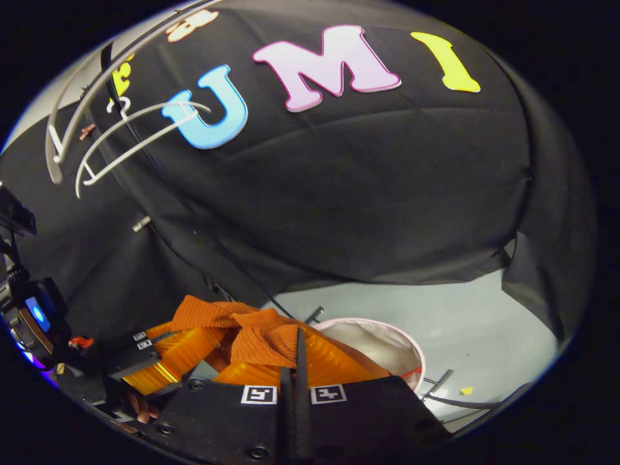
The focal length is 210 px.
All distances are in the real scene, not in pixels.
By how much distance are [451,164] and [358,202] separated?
373mm

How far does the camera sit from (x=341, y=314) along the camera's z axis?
43.26 inches

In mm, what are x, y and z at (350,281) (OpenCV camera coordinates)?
(247, 331, 1199)

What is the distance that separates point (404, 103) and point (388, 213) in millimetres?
436

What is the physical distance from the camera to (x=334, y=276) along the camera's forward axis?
3.758 feet

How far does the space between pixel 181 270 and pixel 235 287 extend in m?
0.349

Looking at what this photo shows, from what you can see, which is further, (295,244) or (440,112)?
(295,244)

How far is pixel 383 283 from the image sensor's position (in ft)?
3.561

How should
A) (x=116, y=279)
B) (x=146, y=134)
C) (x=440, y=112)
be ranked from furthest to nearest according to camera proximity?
(x=116, y=279), (x=146, y=134), (x=440, y=112)

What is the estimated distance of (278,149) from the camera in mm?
591

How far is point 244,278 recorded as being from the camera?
110.7 cm

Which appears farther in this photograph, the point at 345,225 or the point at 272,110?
the point at 345,225

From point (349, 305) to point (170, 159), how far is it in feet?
4.023

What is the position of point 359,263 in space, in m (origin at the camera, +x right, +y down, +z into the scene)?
(0.230, 0.159, 0.926)

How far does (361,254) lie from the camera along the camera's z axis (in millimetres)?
884

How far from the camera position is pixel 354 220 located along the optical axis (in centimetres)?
75.3

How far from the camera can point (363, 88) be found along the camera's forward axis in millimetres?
425
